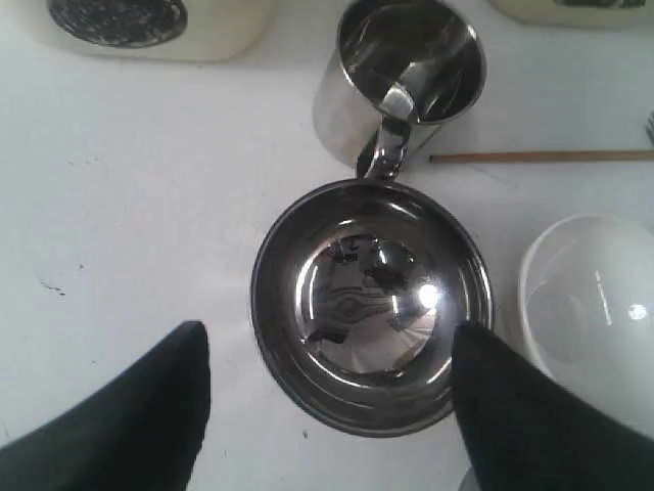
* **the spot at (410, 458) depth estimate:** 27 centimeters.
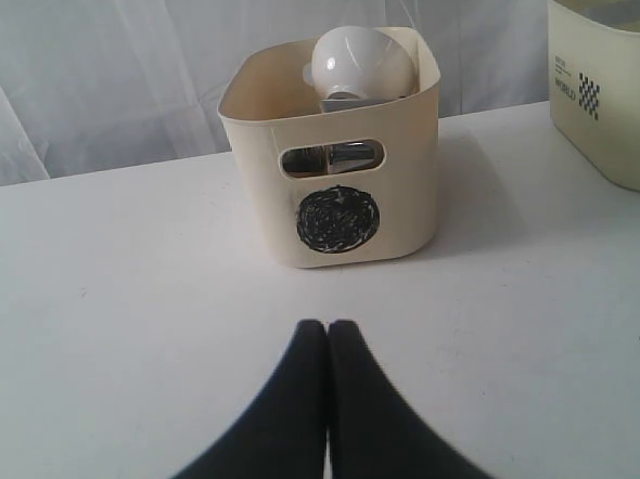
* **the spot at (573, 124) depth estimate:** 55 centimeters.
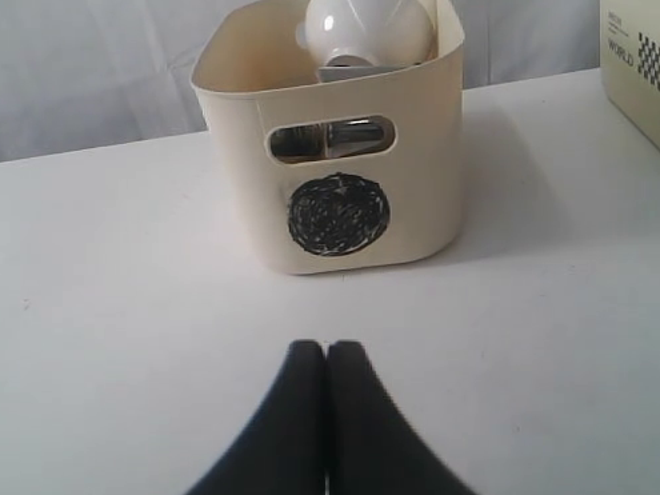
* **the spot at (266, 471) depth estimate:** 8 centimeters.
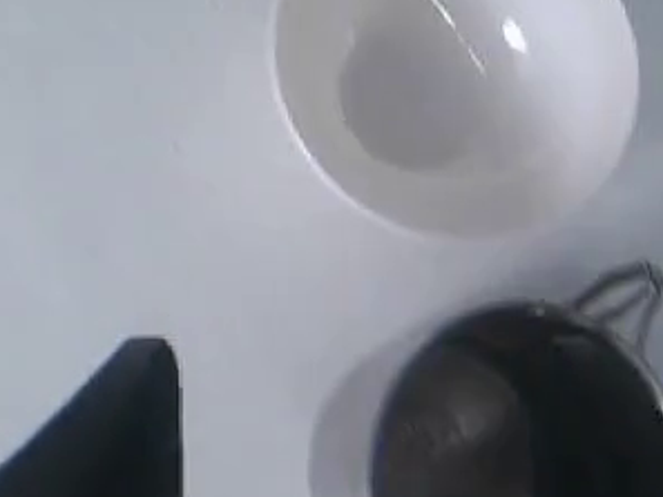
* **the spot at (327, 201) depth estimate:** 34 centimeters.
